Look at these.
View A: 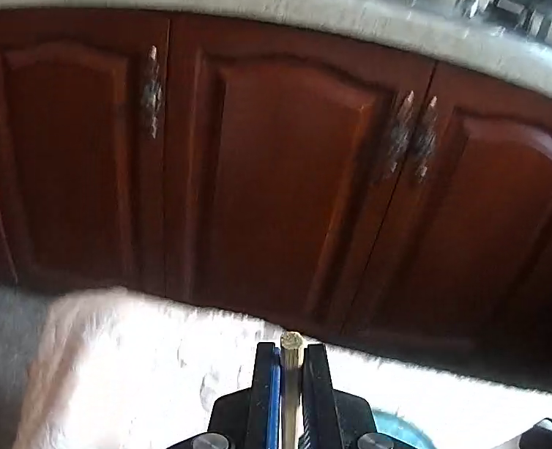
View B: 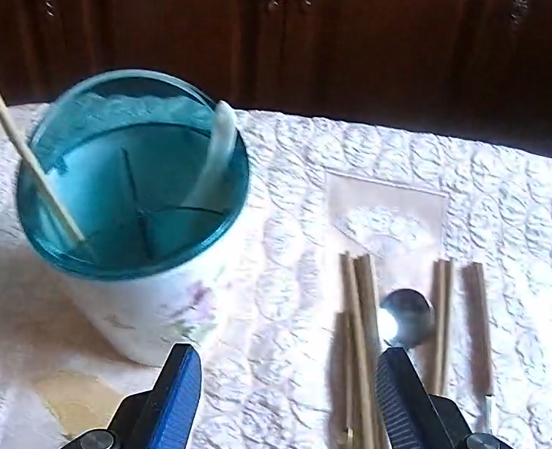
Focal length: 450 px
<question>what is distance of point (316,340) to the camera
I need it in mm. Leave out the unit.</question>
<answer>284</answer>
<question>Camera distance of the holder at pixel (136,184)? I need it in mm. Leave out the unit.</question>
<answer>260</answer>
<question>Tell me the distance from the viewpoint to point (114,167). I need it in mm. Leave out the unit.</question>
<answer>254</answer>
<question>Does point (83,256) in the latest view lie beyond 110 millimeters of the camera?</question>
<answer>yes</answer>
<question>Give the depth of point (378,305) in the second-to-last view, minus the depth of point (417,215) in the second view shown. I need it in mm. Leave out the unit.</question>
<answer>569</answer>
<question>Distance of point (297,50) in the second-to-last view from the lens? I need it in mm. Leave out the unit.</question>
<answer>622</answer>
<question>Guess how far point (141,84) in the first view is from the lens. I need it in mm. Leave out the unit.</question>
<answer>672</answer>
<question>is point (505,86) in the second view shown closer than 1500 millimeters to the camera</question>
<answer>yes</answer>
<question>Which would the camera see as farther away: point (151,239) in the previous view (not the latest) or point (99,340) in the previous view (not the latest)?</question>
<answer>point (151,239) in the previous view (not the latest)</answer>
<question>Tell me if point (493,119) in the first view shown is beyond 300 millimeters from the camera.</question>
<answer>yes</answer>
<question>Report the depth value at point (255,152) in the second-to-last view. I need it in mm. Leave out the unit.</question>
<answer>733</answer>
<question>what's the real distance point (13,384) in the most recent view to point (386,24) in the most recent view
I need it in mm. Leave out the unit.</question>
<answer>748</answer>
